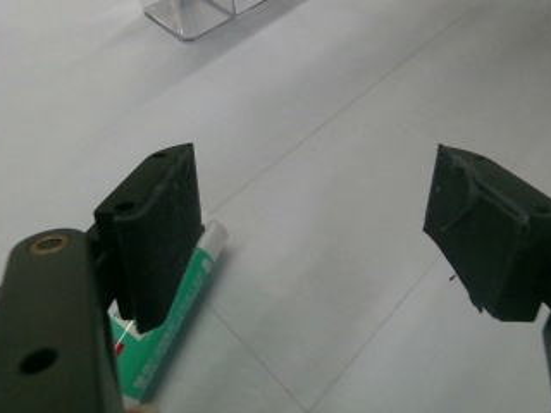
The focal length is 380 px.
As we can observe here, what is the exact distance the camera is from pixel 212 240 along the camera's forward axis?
0.15 meters

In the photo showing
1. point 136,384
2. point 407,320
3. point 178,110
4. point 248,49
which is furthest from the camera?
point 248,49

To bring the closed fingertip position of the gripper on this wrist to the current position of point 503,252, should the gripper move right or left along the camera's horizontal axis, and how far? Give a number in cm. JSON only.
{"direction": "right", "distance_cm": 4.2}

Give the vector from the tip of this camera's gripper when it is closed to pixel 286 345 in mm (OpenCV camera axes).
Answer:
(-4, 60, 42)

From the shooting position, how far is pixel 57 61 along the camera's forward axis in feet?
0.83

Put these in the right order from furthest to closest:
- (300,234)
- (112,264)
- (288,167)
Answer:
(288,167) > (300,234) > (112,264)

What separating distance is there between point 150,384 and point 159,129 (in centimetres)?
13.4

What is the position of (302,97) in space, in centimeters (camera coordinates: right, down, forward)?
(1.6, -6.6, 22.6)

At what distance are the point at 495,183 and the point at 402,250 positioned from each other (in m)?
0.09

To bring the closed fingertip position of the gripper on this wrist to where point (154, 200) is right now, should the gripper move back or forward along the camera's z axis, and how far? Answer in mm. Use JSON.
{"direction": "back", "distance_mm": 23}

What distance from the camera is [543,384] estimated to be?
0.451ft

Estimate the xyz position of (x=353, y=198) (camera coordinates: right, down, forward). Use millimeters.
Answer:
(39, -4, 186)

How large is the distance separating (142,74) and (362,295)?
0.19m

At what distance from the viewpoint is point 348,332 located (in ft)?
0.50

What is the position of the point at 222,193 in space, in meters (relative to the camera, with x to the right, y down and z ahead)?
(-0.026, -0.007, 0.190)

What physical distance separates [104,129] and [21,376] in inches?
7.48

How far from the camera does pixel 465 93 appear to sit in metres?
0.22

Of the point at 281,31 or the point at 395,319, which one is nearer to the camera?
the point at 395,319

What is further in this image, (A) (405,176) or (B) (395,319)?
(A) (405,176)

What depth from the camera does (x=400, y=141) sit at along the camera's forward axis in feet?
0.67

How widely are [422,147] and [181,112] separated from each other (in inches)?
5.48

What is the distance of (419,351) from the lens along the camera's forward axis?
0.15 m

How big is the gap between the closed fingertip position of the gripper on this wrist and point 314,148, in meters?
0.10

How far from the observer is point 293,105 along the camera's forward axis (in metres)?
0.22

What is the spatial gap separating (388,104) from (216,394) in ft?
0.58

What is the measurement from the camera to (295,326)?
0.503 ft
